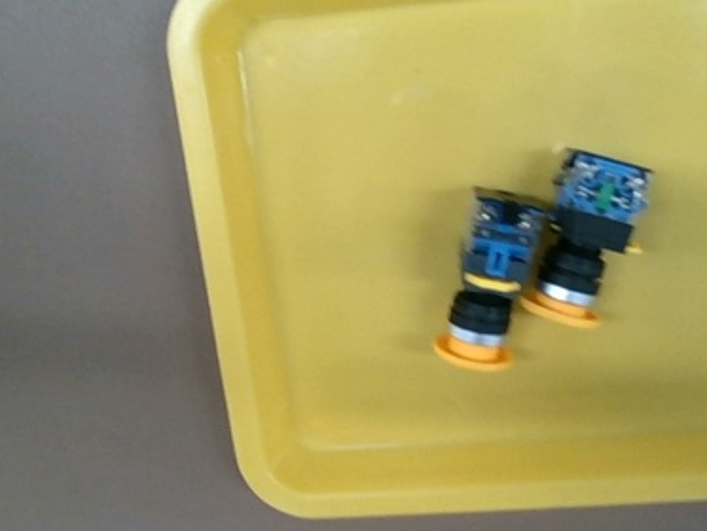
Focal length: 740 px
**Taking depth into account, what's the distance between pixel (315, 281) and pixel (423, 319), in inches? Round it.**
2 inches

**Find the distance between pixel (78, 238) and the camera. Report lengths in inches. Round it.**
15 inches

**how far away is pixel (148, 319) from the camera in this shot
Report lengths in inches. Round it.**
15 inches

**Give the depth of pixel (188, 217) relative to the camera. Report lengths in inches. Round it.**
14 inches

